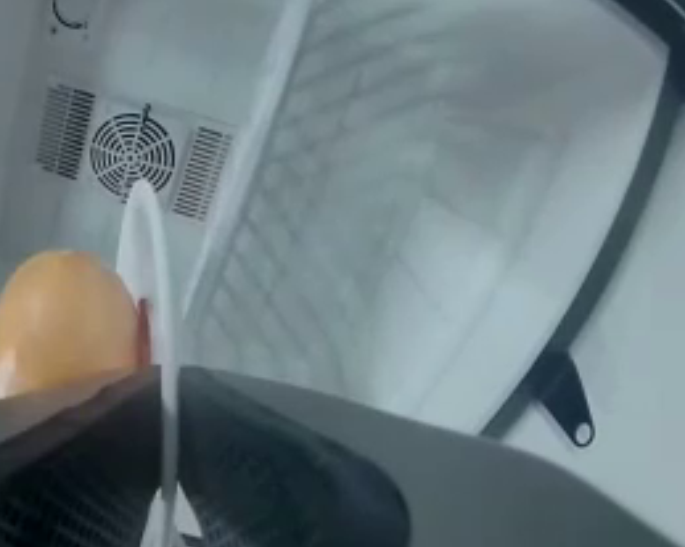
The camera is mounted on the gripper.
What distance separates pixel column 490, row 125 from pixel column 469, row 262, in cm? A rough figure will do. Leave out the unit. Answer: 10
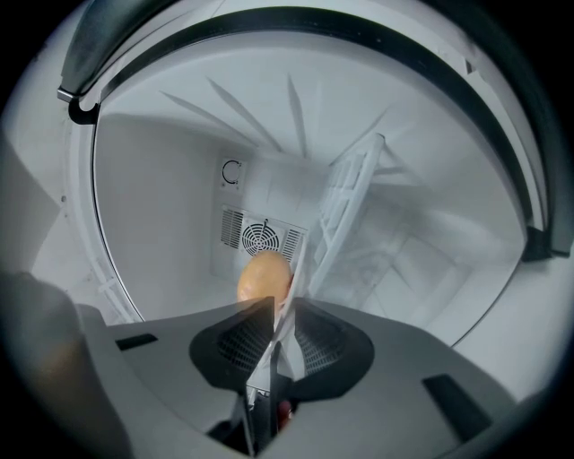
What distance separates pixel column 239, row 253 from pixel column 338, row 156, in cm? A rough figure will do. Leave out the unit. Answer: 27
